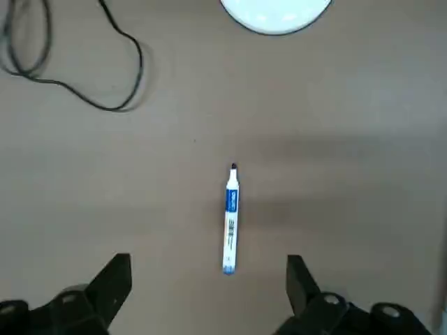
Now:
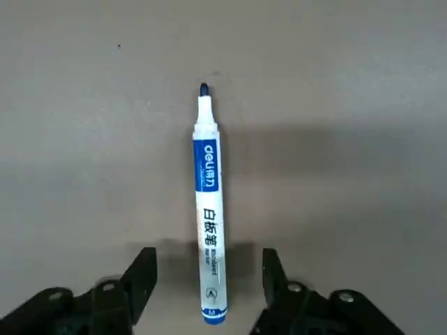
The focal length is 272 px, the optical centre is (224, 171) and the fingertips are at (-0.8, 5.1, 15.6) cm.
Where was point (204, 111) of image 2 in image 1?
[233, 176]
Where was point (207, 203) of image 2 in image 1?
[230, 217]
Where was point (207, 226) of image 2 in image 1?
[229, 227]
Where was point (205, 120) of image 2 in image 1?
[233, 180]
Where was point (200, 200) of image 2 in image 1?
[227, 215]
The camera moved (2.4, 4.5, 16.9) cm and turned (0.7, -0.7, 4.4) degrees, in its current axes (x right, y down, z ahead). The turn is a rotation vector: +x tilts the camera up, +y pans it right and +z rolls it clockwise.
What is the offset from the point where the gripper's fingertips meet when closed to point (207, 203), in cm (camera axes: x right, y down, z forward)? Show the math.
In image 1: (230, 217)
Lens distortion: small
With the camera's turn undone = (230, 217) rotated by (-0.7, 0.7, -4.4) degrees = (237, 220)
Disparity in x = 237 - 207 = 30 px
Pixels from centre = 237 - 224 = 13 px
Depth = (focal length * move right - pixels from centre * move ahead) / disparity = (272 * 2.4 - 13 * 16.9) / 30 = (652.8 - 219.7) / 30 = 433.1 / 30 = 14.4 cm
Right of the camera = (x - centre x) * depth / focal length = (207 - 224) * 14.4 / 272 = -0.9 cm
Down from the camera = (y - centre y) * depth / focal length = (203 - 171) * 14.4 / 272 = 1.7 cm
Offset = (right, down, depth) - fingertips = (-0.9, 1.7, 14.4) - (-0.8, 5.1, 15.6) = (-0.1, -3.4, -1.2) cm
Between the fingers? no
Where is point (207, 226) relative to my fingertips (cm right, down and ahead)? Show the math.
In image 1: (229, 227)
Lens distortion: small
With the camera's turn undone = (229, 227) rotated by (-0.7, 0.7, -4.4) degrees = (237, 230)
Disparity in x = 237 - 207 = 30 px
Pixels from centre = 237 - 224 = 13 px
Depth = (focal length * move right - pixels from centre * move ahead) / disparity = (272 * 2.4 - 13 * 16.9) / 30 = (652.8 - 219.7) / 30 = 433.1 / 30 = 14.4 cm
Right of the camera = (x - centre x) * depth / focal length = (207 - 224) * 14.4 / 272 = -0.9 cm
Down from the camera = (y - centre y) * depth / focal length = (226 - 171) * 14.4 / 272 = 2.9 cm
Offset = (right, down, depth) - fingertips = (-0.9, 2.9, 14.4) - (-0.8, 5.1, 15.6) = (-0.1, -2.2, -1.2) cm
Between the fingers? no
